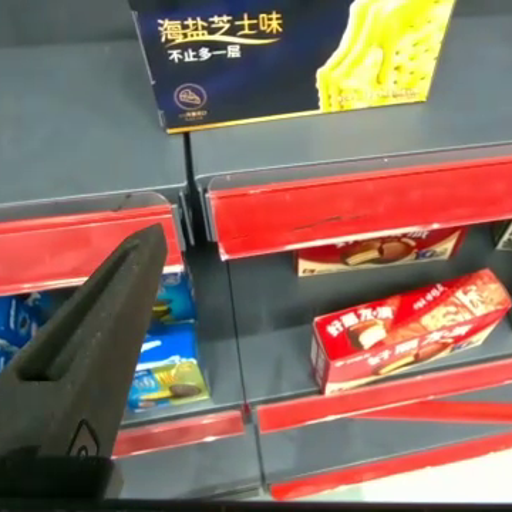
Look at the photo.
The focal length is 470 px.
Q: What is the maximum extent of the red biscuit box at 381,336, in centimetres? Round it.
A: Roughly 23 centimetres.
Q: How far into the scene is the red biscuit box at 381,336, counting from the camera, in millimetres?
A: Around 500 millimetres.
